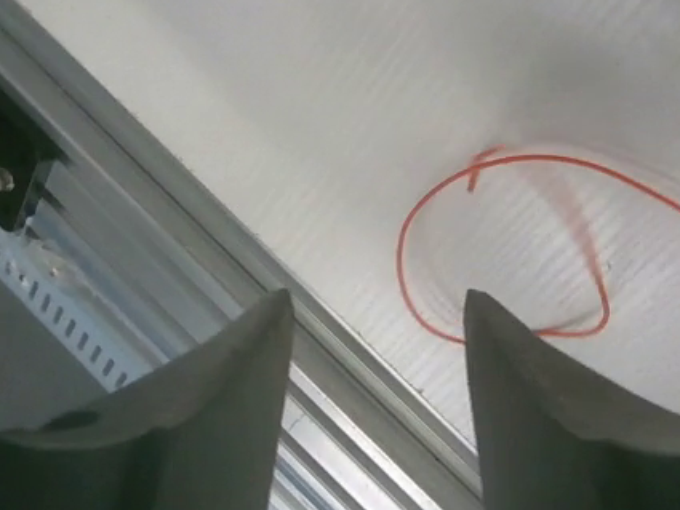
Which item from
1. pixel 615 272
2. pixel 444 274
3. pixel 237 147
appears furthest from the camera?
pixel 237 147

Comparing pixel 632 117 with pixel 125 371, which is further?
pixel 125 371

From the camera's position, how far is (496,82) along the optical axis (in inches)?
8.34

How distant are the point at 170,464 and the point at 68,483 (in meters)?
0.021

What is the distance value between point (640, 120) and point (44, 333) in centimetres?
36.3

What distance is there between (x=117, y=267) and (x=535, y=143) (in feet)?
0.759

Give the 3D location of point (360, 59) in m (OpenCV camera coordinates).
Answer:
(0.008, -0.073, 0.233)

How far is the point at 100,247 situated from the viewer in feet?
1.122

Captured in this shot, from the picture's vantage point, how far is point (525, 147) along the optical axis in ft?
0.707

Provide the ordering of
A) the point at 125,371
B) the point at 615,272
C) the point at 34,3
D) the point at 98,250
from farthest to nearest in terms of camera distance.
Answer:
1. the point at 125,371
2. the point at 98,250
3. the point at 34,3
4. the point at 615,272

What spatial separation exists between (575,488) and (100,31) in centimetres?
29.1

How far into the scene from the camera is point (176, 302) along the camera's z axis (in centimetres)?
33.0

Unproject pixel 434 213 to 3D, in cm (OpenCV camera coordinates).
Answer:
(3.7, -1.6, 24.2)

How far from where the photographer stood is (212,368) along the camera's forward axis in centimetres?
9.8

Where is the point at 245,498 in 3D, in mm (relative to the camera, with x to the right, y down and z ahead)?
(-15, 40, 103)

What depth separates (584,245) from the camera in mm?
217

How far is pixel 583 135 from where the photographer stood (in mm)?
204

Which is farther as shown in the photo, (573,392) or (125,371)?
(125,371)

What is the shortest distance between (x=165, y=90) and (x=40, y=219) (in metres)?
0.127

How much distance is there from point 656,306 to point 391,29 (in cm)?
13.7

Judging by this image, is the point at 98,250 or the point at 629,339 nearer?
the point at 629,339

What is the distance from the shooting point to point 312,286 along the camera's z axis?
0.284m

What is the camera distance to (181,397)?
0.286 feet
